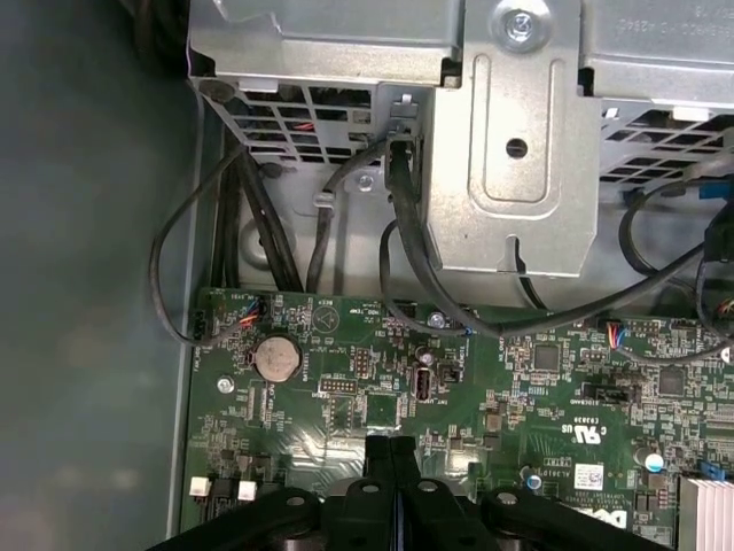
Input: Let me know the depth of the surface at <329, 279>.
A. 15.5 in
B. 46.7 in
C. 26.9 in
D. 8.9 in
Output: D. 8.9 in
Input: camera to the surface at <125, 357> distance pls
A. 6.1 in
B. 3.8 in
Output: A. 6.1 in
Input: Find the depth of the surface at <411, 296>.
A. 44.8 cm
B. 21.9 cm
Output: B. 21.9 cm
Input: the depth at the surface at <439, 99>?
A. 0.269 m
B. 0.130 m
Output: B. 0.130 m
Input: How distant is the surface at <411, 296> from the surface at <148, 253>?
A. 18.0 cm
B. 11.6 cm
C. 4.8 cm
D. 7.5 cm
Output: B. 11.6 cm
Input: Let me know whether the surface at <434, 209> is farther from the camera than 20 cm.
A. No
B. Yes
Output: A. No
